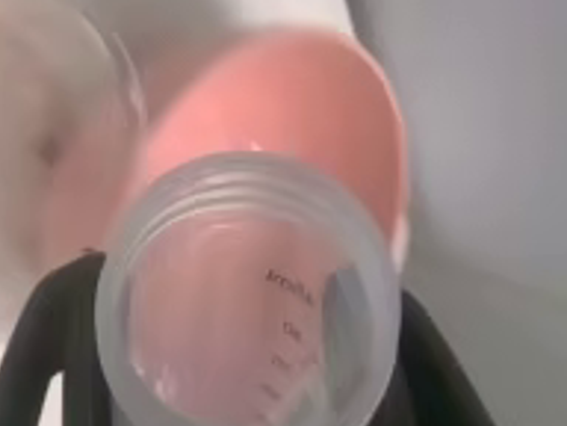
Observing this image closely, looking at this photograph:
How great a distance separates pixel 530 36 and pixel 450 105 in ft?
0.21

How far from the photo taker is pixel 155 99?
0.30 m

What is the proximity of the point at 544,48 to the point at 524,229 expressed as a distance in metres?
0.11

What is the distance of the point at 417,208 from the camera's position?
0.53 m

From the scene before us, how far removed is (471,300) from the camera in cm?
55.9

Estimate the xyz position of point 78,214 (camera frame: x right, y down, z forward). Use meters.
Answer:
(-0.064, 0.000, 0.297)

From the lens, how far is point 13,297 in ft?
1.12

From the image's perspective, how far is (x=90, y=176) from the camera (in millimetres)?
298

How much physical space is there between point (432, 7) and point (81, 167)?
176 mm

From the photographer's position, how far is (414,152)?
0.49 meters

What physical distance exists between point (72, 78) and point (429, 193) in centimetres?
23.0

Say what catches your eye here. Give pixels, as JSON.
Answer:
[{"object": "clear test tube", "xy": [243, 389]}]

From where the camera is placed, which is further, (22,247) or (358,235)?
(22,247)

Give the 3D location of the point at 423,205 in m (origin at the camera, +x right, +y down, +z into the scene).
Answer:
(0.071, -0.002, 0.524)

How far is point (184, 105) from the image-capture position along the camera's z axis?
0.28 meters

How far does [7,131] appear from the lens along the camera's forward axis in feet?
1.06
